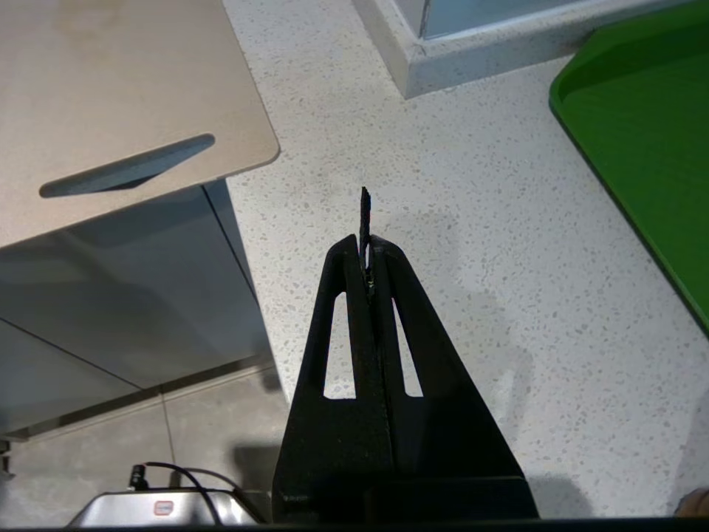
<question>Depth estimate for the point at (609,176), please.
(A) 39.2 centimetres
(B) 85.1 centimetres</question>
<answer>(A) 39.2 centimetres</answer>
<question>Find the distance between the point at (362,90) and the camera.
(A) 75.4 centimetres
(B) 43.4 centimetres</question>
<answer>(B) 43.4 centimetres</answer>
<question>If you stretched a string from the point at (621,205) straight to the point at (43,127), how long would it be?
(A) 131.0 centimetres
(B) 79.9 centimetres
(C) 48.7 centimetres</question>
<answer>(C) 48.7 centimetres</answer>
